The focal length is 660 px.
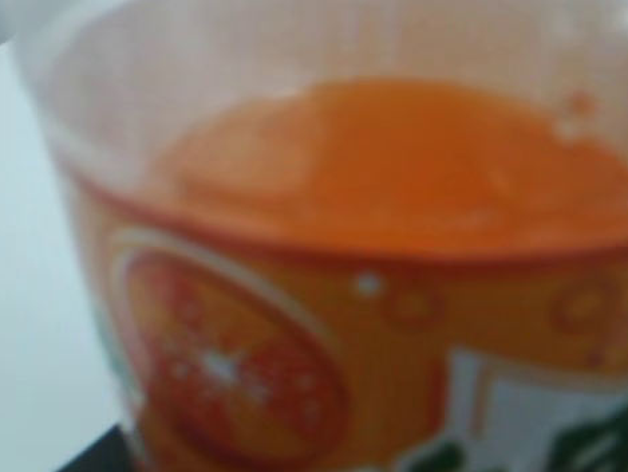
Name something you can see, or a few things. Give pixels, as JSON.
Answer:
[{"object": "meinianda bottle", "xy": [393, 292]}]

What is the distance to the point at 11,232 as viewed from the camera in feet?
0.93

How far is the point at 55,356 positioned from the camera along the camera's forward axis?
0.756ft

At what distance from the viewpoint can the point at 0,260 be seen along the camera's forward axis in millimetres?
269

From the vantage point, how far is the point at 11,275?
262 mm

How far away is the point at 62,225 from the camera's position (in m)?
0.28
